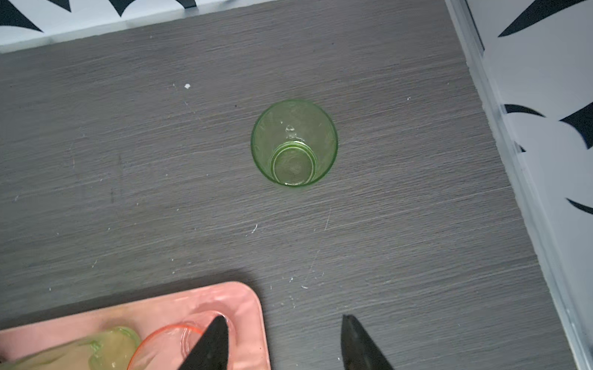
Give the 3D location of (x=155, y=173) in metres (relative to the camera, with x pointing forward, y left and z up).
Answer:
(0.323, 0.188, 0.015)

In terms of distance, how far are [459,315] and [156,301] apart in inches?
13.97

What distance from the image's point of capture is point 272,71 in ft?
1.167

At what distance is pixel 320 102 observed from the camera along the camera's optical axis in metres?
0.348

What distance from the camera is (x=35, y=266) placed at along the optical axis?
29.8 cm

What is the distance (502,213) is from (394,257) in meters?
0.147

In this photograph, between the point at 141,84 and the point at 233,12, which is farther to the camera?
the point at 233,12

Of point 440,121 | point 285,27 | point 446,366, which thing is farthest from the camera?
point 285,27

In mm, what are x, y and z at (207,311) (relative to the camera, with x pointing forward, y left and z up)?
(290, 106, -140)

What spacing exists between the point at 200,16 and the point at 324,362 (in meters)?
0.474

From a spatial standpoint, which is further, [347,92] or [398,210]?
[347,92]

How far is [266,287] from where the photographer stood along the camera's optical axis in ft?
0.982

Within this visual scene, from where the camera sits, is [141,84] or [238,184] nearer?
[238,184]

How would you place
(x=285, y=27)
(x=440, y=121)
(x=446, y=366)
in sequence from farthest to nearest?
(x=285, y=27), (x=440, y=121), (x=446, y=366)

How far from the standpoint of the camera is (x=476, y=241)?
12.42 inches

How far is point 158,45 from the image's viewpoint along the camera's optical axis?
1.182ft

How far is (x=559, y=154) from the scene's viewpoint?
1.098 ft

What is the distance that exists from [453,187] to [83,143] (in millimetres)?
497

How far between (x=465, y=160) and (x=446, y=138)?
36 mm

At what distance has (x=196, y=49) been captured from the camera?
14.18 inches

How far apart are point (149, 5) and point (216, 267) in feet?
1.274

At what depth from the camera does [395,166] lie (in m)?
0.332

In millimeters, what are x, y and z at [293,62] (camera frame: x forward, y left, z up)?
(360, 5, 167)
